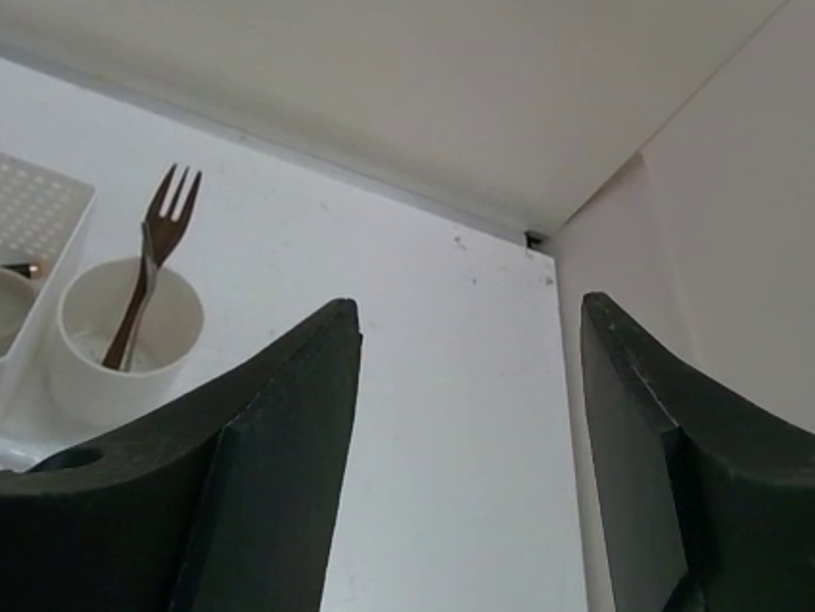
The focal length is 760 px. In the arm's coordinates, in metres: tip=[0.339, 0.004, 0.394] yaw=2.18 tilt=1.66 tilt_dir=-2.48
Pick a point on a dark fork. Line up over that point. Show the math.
Dark fork: at (167, 217)
Spot straight below the gripper: below the image
Offset right in the image ≈ -0.066 m
Offset up in the image ≈ 0.218 m
Image right, in the arm's axes = (cos(yaw), sin(yaw)) = (cos(2.18), sin(2.18)) = (-0.572, 0.820)
Image up, in the arm's axes = (-sin(yaw), cos(yaw)) = (-0.820, -0.572)
Move = offset right × image right + offset up × image up = -0.066 × (-0.572, 0.820) + 0.218 × (-0.820, -0.572) = (-0.141, -0.179) m
Goal = tip + move = (0.339, 0.004) + (-0.141, -0.179) = (0.198, -0.175) m
Length of the move = √((-0.141)² + (-0.179)²) = 0.228 m
Lined up before the move (within 0.02 m)? 0.228 ≥ 0.02, so no
